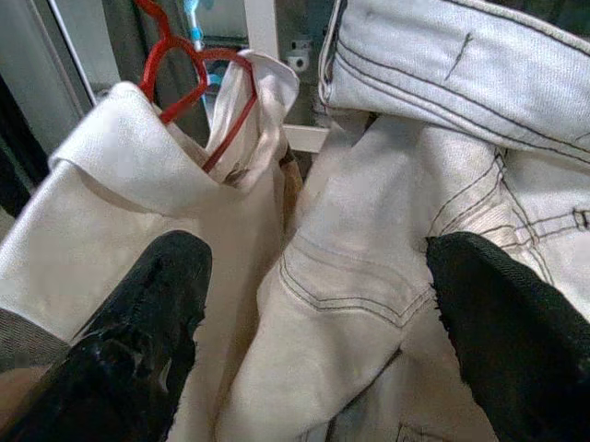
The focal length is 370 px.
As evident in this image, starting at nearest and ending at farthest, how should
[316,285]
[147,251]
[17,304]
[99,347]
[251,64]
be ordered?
1. [99,347]
2. [147,251]
3. [17,304]
4. [316,285]
5. [251,64]

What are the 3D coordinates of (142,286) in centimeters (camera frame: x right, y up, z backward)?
(-2.9, -1.4, -7.1)

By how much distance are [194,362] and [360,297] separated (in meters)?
0.117

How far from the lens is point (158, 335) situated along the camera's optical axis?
0.066 metres

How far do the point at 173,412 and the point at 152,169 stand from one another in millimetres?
107

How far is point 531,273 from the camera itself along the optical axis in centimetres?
7.5

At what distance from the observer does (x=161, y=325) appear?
68mm

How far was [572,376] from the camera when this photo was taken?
0.060m

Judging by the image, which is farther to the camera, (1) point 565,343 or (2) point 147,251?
(2) point 147,251

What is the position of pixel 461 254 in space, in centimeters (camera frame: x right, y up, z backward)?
(4.1, -1.0, -9.0)

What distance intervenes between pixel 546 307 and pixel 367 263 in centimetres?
11.7

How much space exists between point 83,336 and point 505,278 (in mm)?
78

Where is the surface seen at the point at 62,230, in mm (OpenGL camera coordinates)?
(-82, -6, -131)

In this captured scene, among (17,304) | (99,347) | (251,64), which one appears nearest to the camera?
(99,347)

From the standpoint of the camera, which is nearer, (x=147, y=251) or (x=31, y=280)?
(x=147, y=251)

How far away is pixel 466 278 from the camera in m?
0.087

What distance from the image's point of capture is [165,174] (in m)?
0.158

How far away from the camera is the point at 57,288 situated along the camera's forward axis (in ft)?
0.418

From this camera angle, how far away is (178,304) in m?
0.076

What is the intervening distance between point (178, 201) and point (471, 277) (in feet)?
0.432

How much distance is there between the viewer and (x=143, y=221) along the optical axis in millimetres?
162

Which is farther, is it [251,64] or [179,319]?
[251,64]
